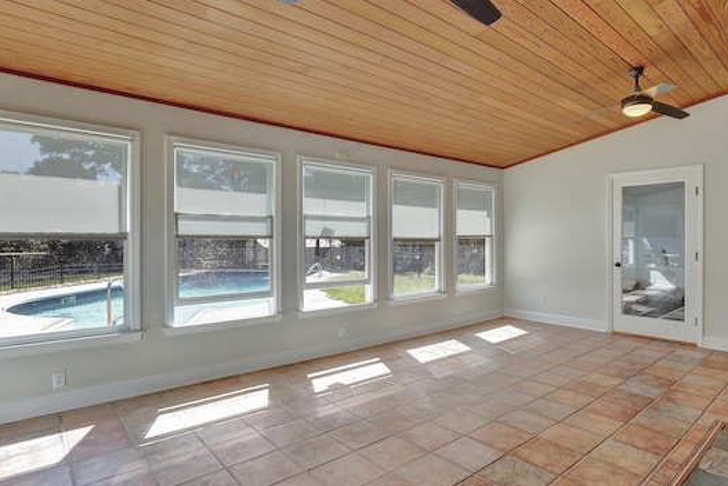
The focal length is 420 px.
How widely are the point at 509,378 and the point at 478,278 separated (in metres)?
2.91

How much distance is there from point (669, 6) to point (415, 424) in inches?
139

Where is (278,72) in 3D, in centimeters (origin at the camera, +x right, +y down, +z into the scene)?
(-68, -138, 345)

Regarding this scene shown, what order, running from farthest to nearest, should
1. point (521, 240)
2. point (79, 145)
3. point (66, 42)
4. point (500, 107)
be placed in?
point (521, 240)
point (500, 107)
point (79, 145)
point (66, 42)

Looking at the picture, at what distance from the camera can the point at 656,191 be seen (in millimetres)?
5195

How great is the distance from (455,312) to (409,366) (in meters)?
2.04

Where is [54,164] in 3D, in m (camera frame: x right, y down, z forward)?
(-2.42, -0.61, 3.47)

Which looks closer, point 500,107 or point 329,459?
point 329,459

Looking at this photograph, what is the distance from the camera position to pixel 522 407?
3.23 m

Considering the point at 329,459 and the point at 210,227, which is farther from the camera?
the point at 210,227

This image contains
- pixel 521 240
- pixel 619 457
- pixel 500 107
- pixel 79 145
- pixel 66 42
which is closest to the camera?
pixel 619 457

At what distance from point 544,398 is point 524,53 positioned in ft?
9.51

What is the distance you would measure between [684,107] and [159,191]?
5933 mm

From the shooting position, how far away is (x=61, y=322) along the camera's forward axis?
353cm

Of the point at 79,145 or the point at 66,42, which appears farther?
the point at 79,145

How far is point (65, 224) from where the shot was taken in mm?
3499

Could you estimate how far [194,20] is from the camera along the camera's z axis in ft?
9.02

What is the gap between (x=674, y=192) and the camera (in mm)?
5036

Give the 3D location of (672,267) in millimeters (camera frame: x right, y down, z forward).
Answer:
(3963, 310, 5065)

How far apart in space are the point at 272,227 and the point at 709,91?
16.8 feet

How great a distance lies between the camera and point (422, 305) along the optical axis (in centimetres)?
575

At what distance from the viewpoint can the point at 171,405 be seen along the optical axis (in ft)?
11.5

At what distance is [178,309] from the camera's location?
3.98 metres
